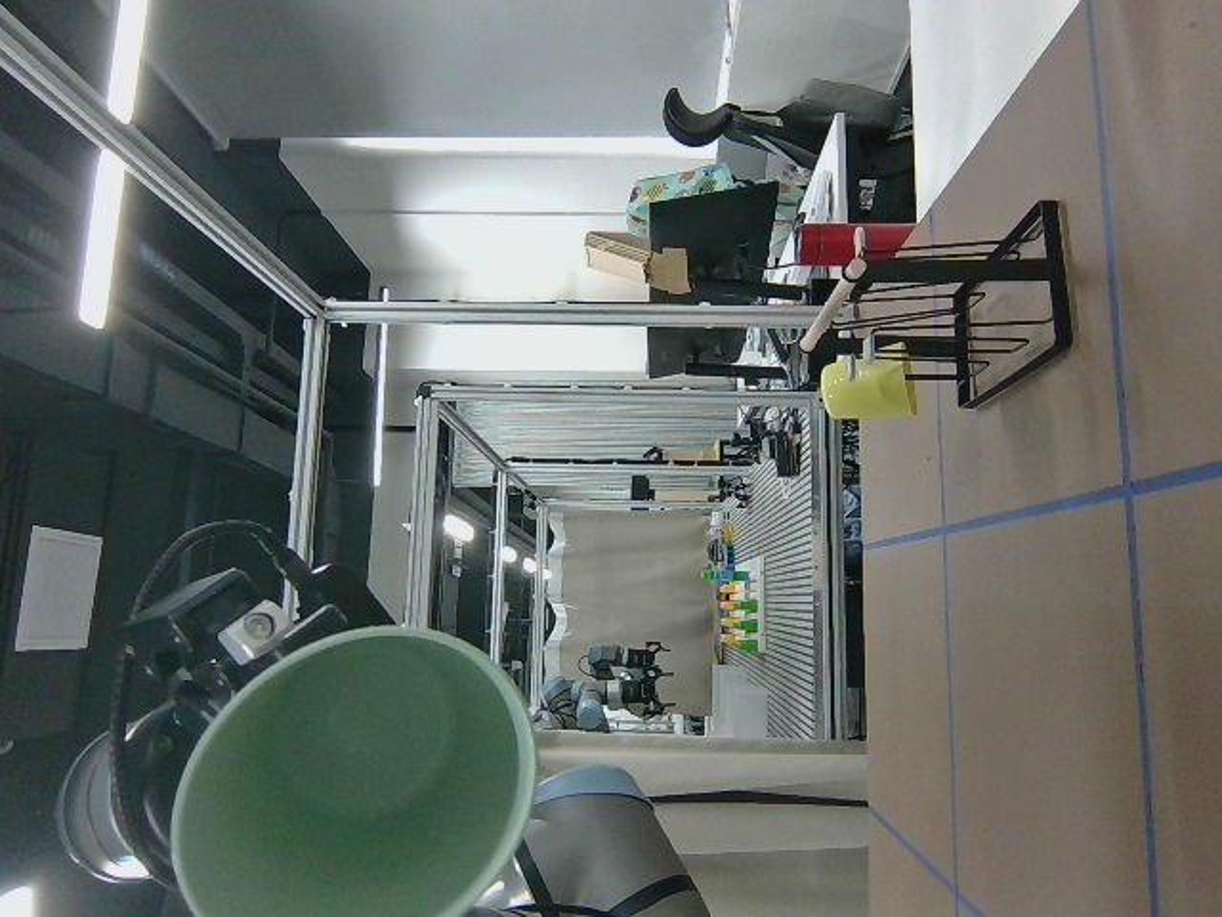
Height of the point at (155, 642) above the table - 19.9 inches
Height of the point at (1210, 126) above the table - 0.0 inches
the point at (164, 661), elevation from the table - 20.0 inches
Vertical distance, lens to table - 13.3 inches
